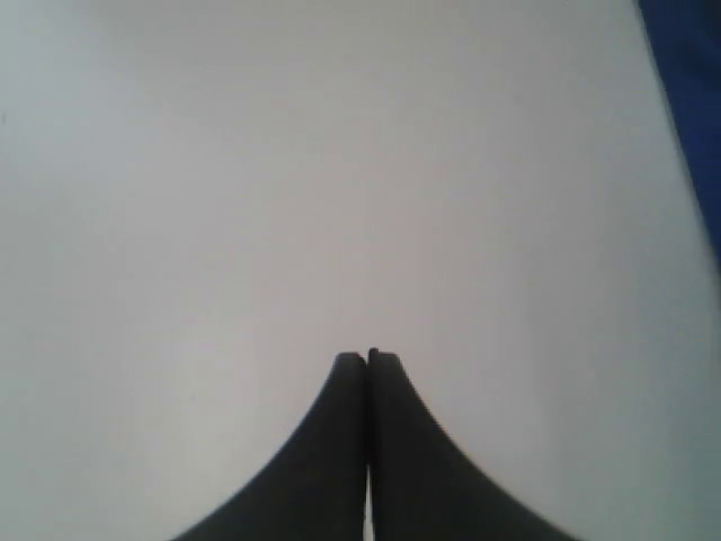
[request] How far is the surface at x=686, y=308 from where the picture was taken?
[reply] 0.334 m
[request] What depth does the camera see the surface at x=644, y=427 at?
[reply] 0.315 m
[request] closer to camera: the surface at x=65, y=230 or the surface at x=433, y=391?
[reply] the surface at x=433, y=391
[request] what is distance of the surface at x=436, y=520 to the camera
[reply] 0.062 m
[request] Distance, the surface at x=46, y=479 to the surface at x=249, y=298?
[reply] 0.156 m
